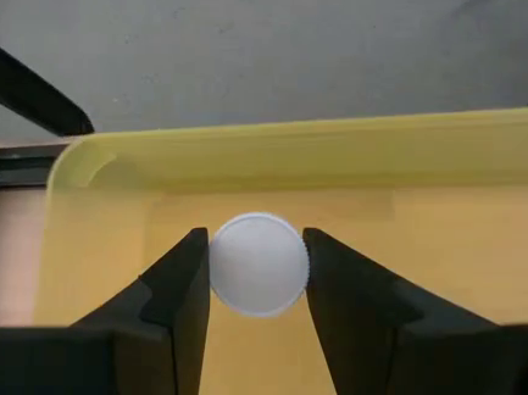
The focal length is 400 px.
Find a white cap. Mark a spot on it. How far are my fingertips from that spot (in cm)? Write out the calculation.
Where the fingertips would meet: at (259, 248), depth: about 11.0 cm
White cap: at (259, 256), depth: about 9.7 cm
Ahead = object depth - fingertip depth = 9.7 - 11.0 = -1.3 cm
Right of the fingertips: about -0.1 cm
Down from the fingertips: about 0.0 cm
Distance = sqrt(ahead^2 + right^2 + down^2) = sqrt((-1.3)^2 + (-0.1)^2 + 0.0^2) = 1.3 cm
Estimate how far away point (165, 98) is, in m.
1.169
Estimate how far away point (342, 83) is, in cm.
104.7
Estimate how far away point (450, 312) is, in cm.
6.2
